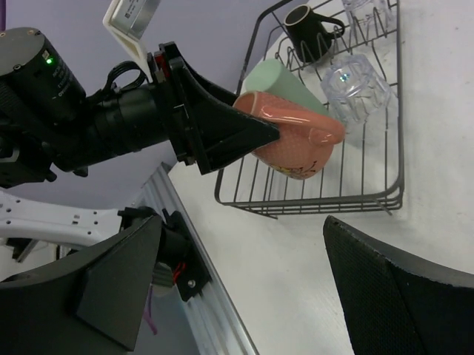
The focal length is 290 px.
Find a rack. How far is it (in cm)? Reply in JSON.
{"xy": [361, 179], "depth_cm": 41.3}
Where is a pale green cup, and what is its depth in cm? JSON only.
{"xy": [270, 78], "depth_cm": 38.8}
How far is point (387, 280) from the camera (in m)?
0.082
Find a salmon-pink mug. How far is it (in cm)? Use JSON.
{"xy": [309, 133], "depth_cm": 27.9}
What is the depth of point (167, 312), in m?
0.548
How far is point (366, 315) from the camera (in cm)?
9.6
